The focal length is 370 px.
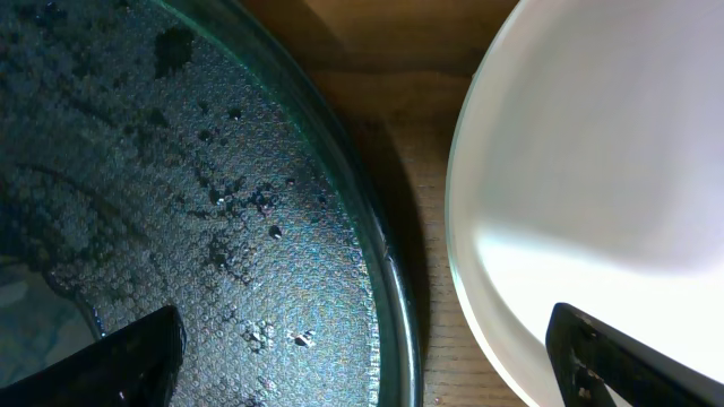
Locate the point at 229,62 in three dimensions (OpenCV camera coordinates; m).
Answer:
(-0.050, -0.053, 0.140)

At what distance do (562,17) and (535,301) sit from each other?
0.324 feet

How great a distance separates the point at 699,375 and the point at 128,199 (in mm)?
186

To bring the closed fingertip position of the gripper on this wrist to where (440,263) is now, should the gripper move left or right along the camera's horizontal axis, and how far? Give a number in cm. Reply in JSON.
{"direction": "right", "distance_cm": 3.3}

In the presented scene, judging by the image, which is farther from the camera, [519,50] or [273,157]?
[273,157]

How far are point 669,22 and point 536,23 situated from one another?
4.5 centimetres

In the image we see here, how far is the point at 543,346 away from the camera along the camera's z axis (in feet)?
0.445

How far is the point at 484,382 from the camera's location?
153 millimetres

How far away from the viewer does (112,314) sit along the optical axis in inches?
6.65

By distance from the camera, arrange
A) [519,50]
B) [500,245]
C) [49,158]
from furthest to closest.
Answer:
[49,158]
[500,245]
[519,50]

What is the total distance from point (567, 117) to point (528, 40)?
0.031 metres

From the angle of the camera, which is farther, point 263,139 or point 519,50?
point 263,139

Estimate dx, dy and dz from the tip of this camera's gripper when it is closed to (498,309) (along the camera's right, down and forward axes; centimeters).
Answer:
(5.1, 0.4, 3.8)

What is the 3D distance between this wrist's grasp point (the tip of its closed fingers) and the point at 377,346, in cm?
6.4

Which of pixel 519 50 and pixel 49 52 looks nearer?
pixel 519 50

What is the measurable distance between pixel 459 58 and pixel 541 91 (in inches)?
1.19

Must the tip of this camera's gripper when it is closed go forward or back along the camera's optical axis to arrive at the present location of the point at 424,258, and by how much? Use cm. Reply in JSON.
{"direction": "forward", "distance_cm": 5.1}

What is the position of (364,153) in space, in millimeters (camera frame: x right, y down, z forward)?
(2, -19, 141)

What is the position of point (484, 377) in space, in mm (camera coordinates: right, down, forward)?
(53, 73, 152)

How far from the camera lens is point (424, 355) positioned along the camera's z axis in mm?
154

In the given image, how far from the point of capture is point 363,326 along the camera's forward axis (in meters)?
0.152

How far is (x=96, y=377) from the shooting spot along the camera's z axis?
6.6 centimetres

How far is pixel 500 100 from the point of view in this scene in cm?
11.7

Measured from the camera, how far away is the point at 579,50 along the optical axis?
0.383ft

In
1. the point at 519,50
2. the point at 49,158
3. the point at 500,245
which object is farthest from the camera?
the point at 49,158

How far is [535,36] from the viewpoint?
0.111m

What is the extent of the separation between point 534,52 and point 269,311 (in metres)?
0.139
